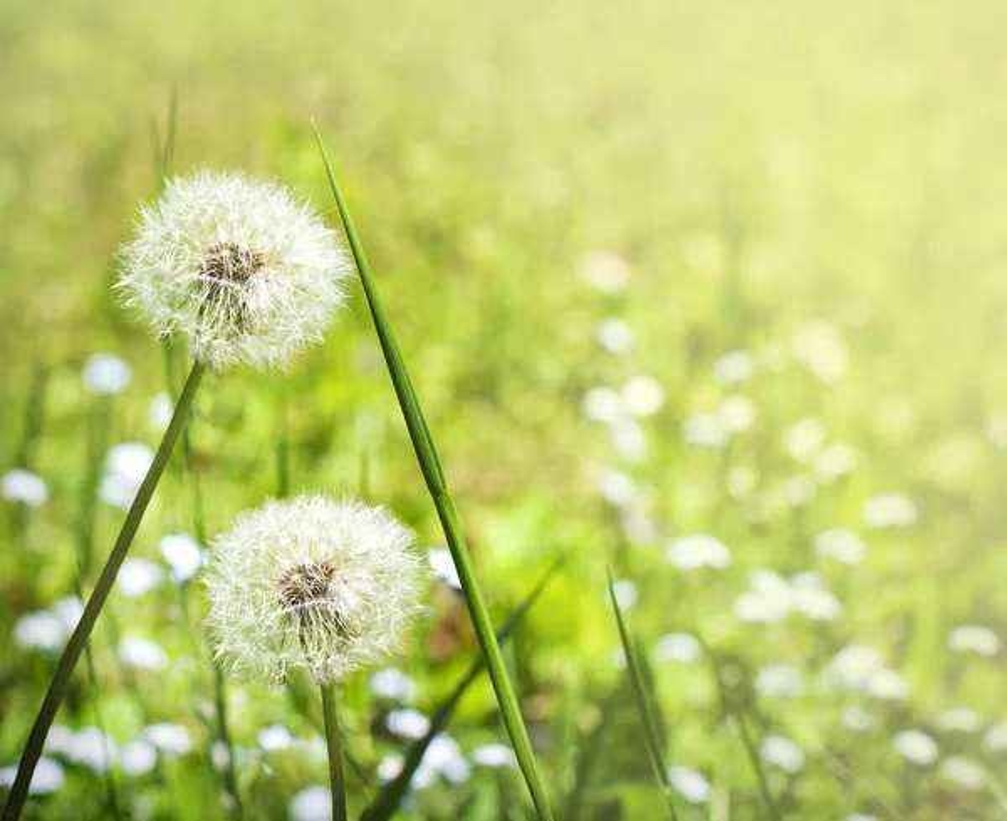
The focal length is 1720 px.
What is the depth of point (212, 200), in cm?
33.5
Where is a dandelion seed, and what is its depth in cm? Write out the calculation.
Position in the image: (234, 269)
Opposite edges: (128, 244), (344, 299)
Size in the image = √((344 − 128)² + (299 − 244)²) = 223 px
Physical size ≈ 4.3 cm
Depth = focal length × physical size / size in the image = 1720 × 4.3 / 223 = 33.2 cm
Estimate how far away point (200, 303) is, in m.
0.321
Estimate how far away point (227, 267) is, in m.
0.322
